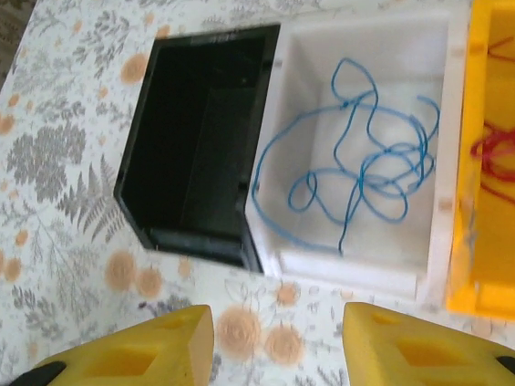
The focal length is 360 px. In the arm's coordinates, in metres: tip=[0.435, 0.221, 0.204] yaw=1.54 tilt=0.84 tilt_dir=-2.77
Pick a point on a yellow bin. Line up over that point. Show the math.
Yellow bin: pixel (509, 214)
Spot straight below the gripper: (379, 307)
Offset right in the image ≈ 0.091 m
Offset up in the image ≈ 0.056 m
Image right, in the arm's axes = (cos(yaw), sin(yaw)) = (cos(1.54), sin(1.54)) = (0.031, 1.000)
Image up, in the arm's axes = (-sin(yaw), cos(yaw)) = (-1.000, 0.031)
Move = offset right × image right + offset up × image up = 0.091 × (0.031, 1.000) + 0.056 × (-1.000, 0.031) = (-0.053, 0.093) m
Goal = tip + move = (0.435, 0.221) + (-0.053, 0.093) = (0.382, 0.314) m
Distance to move = √((-0.053)² + 0.093²) = 0.107 m
Lined up before the move (within 0.02 m)? 0.107 ≥ 0.02, so no
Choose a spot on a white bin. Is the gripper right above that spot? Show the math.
White bin: pixel (411, 52)
Spot straight below the gripper: (379, 307)
Offset right in the image ≈ 0.048 m
Offset up in the image ≈ 0.168 m
Image right, in the arm's axes = (cos(yaw), sin(yaw)) = (cos(1.54), sin(1.54)) = (0.031, 1.000)
Image up, in the arm's axes = (-sin(yaw), cos(yaw)) = (-1.000, 0.031)
Move = offset right × image right + offset up × image up = 0.048 × (0.031, 1.000) + 0.168 × (-1.000, 0.031) = (-0.167, 0.053) m
Goal = tip + move = (0.435, 0.221) + (-0.167, 0.053) = (0.268, 0.274) m
Distance to move = √((-0.167)² + 0.053²) = 0.175 m
Lined up (within 0.02 m)? 0.175 ≥ 0.02, so no
